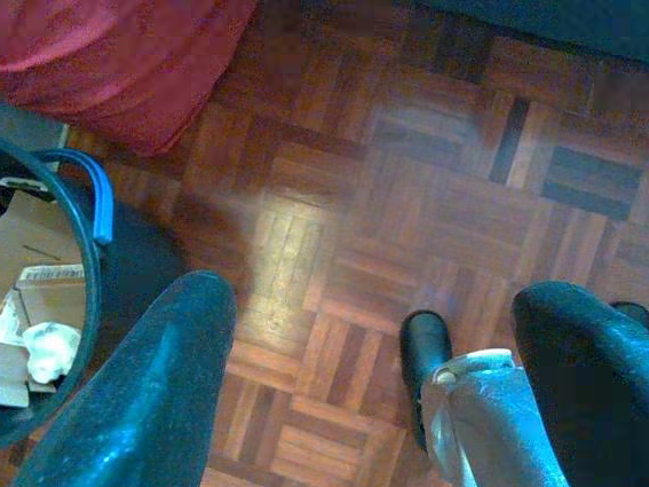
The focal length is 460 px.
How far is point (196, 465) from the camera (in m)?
0.073
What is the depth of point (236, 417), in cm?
67.2
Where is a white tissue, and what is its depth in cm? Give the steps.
Pixel: (52, 343)
Opposite edges: (51, 322), (51, 379)
Size in pixels = 379 - 322 = 57 px
True size ≈ 6.4 cm
Distance from the camera = focal length · true size / size in pixels = 460 · 6.4 / 57 = 51.6 cm
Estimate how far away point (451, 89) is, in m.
0.638
